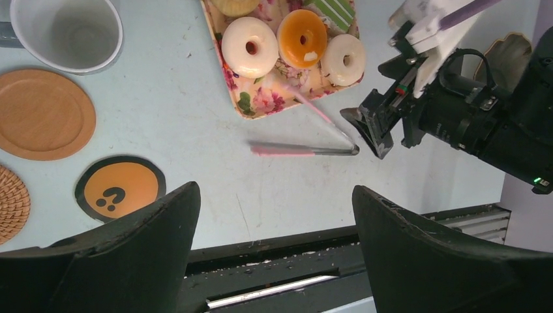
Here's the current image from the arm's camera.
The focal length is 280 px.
If the robot picked up the orange round coaster at [47, 107], it would carry it to the tray at [259, 98] by moving it to the right in the frame.
The way the orange sweet must go, vertically in the frame, to land at the orange round coaster at [47, 107] is down.
If the orange sweet were picked up and set down at the orange round coaster at [47, 107], it would have traveled across the image to the left.
Sliding the tray at [259, 98] over to the orange sweet would move it in the image in this vertical direction: up.
